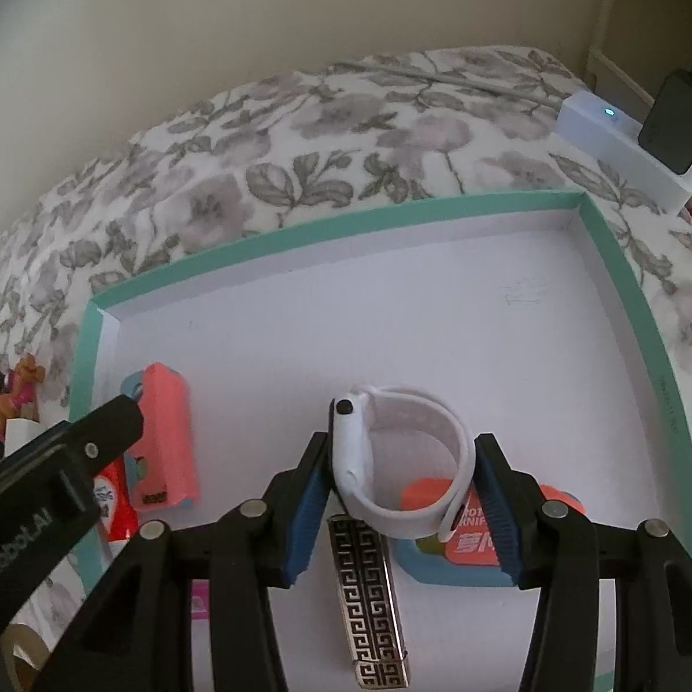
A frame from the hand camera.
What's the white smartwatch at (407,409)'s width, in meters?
Around 0.04 meters.
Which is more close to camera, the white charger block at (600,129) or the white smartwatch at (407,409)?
The white smartwatch.
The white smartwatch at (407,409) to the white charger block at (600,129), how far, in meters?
Around 0.24 meters.
